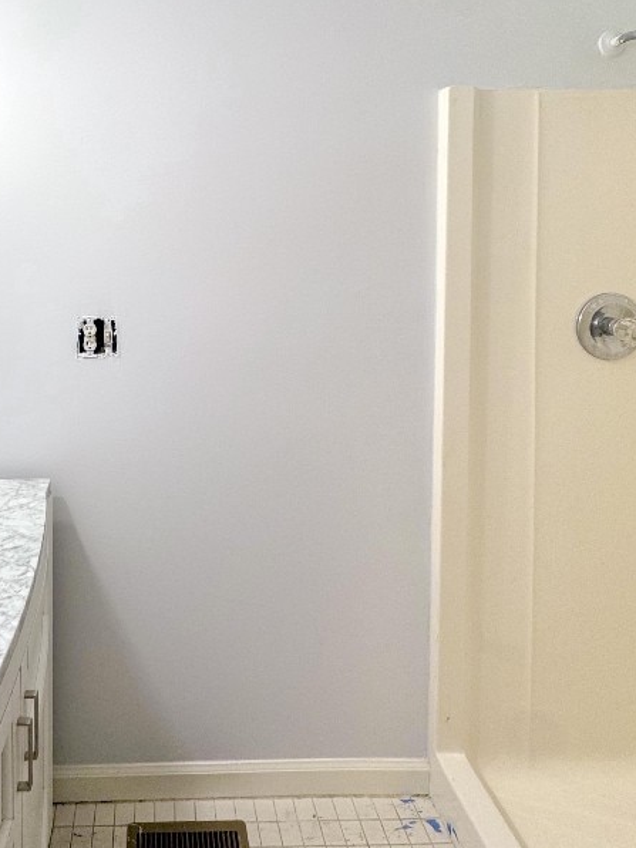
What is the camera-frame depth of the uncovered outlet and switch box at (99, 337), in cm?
244.1
